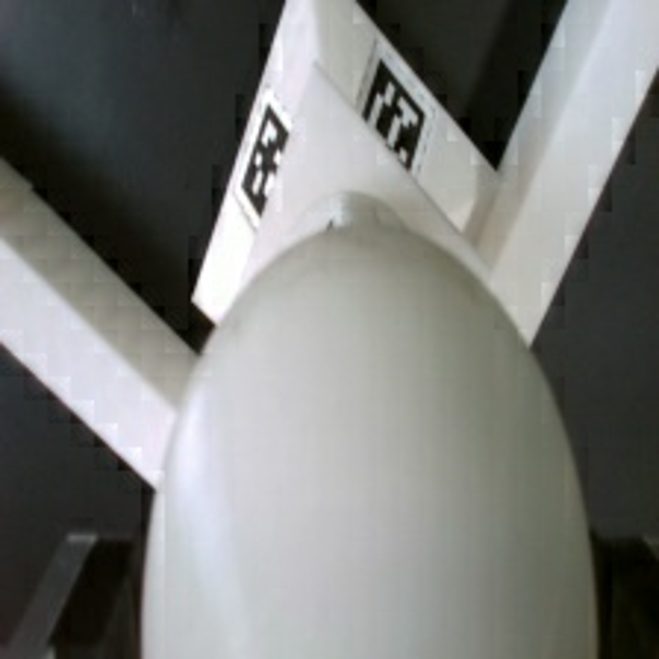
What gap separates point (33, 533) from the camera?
0.693ft

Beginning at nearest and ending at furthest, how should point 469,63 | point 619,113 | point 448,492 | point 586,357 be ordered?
point 448,492 < point 619,113 < point 469,63 < point 586,357

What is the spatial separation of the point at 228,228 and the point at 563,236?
0.383ft

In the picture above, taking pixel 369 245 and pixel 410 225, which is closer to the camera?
pixel 369 245

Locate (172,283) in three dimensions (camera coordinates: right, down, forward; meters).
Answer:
(-0.066, -0.009, 0.190)

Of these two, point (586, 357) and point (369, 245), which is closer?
point (369, 245)

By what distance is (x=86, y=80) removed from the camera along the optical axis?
0.18 metres

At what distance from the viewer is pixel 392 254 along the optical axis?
6.1 centimetres

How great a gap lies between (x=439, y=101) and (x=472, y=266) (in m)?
0.07

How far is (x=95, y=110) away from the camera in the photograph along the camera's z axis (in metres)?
0.18

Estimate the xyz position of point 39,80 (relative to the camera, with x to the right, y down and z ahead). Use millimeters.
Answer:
(-111, -52, 175)

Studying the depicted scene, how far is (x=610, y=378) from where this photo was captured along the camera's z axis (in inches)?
7.71

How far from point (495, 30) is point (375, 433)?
14.6cm

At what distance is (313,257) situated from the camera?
0.06 m

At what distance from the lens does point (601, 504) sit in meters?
0.21

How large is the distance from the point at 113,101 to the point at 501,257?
0.14m

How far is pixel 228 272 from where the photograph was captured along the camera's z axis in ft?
0.57

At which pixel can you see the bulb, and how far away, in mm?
[354, 442], 54 mm
